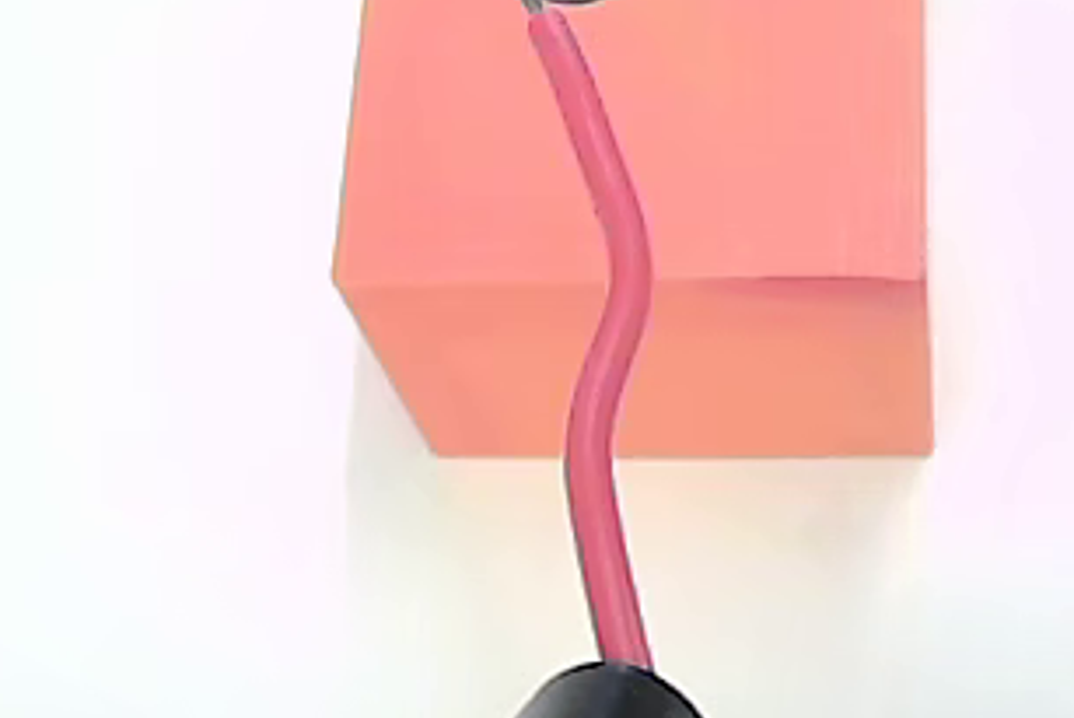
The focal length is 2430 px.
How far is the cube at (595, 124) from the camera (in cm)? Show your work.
Physical size ≈ 5.2 cm
Edge pixels: (352, 129), (926, 119)
Apparent size = sqrt((926 - 352)^2 + (129 - 119)^2) = 574 px
Depth = focal length * physical size / apparent size = 2430 * 5.2 / 574 = 22.0 cm
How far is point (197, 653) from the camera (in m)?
0.245
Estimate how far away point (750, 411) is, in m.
0.239
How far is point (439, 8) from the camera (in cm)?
21.9
